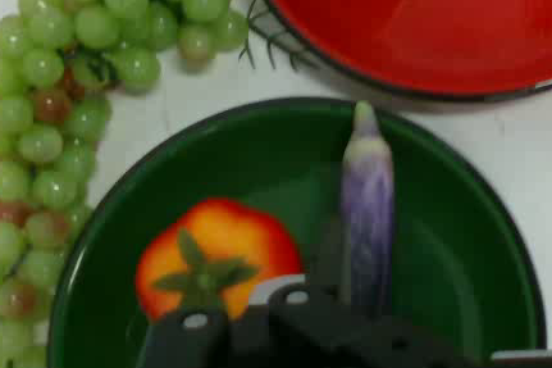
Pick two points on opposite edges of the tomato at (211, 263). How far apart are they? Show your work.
True size ≈ 6.7 cm
Opposite edges: (143, 311), (275, 219)
Apparent size = √((275 - 143)² + (311 - 219)²) = 161 px
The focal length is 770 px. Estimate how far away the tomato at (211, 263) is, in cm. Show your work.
Depth = focal length × true size / apparent size = 770 × 6.7 / 161 = 32.0 cm
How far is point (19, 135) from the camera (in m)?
0.356
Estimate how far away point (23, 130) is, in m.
0.354
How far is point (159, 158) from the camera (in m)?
0.357
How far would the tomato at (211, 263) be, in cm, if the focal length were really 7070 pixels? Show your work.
Depth = focal length × true size / apparent size = 7070 × 6.7 / 161 = 294.2 cm
